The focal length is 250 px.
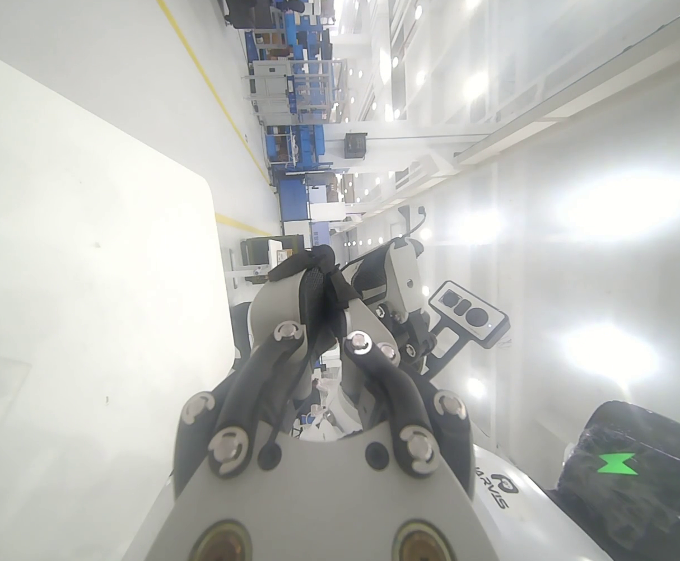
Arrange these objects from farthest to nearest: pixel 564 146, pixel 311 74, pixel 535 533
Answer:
pixel 311 74 > pixel 564 146 > pixel 535 533

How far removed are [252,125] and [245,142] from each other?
867mm

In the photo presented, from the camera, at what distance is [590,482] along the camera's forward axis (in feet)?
1.410

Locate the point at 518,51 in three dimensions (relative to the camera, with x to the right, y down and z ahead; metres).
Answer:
(2.524, -3.266, 3.637)

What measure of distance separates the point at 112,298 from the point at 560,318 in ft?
16.075

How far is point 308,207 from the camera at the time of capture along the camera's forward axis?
652.4cm

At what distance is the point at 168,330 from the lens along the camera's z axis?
0.480 m

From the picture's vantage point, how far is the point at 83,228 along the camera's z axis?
1.023 ft

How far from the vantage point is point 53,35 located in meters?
0.941

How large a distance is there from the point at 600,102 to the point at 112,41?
486.4cm

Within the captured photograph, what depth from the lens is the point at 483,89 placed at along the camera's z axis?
4262 millimetres

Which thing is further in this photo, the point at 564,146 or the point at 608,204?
the point at 564,146

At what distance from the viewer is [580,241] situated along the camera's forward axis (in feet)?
11.380

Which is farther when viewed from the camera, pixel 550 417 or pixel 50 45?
pixel 550 417

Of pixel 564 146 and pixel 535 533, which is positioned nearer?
pixel 535 533

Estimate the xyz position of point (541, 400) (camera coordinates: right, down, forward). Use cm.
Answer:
(311.0, 186.5, 403.8)

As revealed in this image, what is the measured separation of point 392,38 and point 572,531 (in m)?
7.282

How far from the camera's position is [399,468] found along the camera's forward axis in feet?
0.203

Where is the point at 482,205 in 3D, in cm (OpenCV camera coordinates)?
(265.4, -141.5, 479.5)

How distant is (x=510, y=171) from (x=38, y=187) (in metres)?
5.406

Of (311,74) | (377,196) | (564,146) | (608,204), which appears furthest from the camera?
(377,196)

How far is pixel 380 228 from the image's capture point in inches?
285.58

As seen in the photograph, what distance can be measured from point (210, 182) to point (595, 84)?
4.326m
